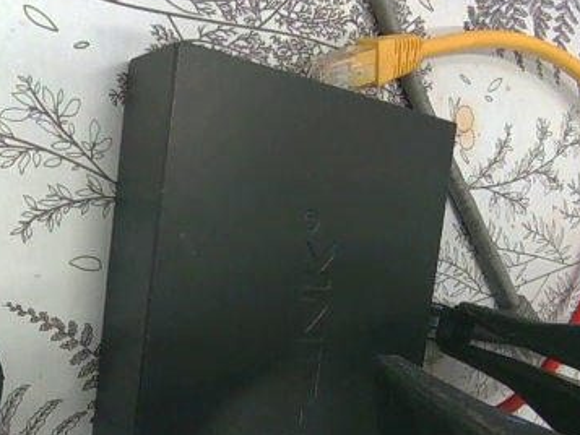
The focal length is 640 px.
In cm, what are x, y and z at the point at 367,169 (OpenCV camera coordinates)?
(2.1, -1.3, 18.3)

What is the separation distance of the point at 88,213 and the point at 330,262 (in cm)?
6.6

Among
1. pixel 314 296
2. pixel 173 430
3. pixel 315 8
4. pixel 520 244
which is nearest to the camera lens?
pixel 173 430

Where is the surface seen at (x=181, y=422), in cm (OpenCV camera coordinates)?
(-2.6, 5.0, 14.9)

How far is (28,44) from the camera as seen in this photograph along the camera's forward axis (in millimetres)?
146

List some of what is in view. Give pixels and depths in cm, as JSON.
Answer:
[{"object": "box", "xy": [268, 367], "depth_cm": 16.5}]

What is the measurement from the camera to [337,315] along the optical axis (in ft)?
0.587

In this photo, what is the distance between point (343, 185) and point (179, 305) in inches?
2.28

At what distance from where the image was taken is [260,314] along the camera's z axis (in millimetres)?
162

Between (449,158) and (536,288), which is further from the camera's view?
(536,288)

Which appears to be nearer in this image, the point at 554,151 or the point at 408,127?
the point at 408,127

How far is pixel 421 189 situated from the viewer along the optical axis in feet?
0.647

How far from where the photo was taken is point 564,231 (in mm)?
301

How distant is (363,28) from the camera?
215 millimetres

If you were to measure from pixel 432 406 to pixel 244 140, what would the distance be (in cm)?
7.5

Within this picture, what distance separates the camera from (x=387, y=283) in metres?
0.191

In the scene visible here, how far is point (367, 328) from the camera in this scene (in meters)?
0.187

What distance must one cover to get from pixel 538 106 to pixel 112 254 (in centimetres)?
19.5
